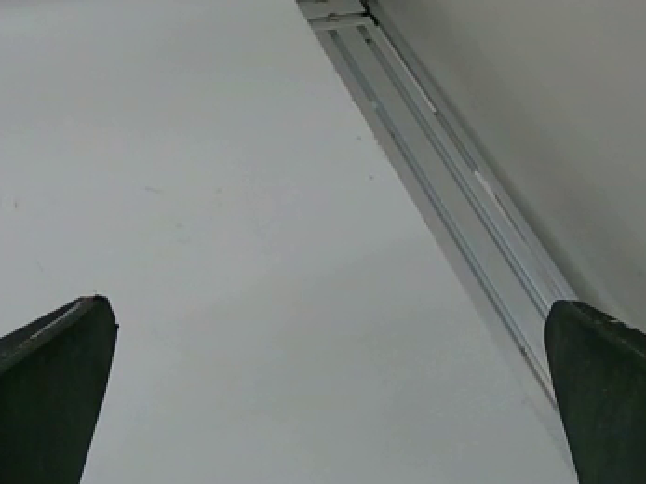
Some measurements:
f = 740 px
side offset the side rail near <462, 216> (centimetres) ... 10.2 to the right
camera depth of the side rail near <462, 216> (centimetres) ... 55.7
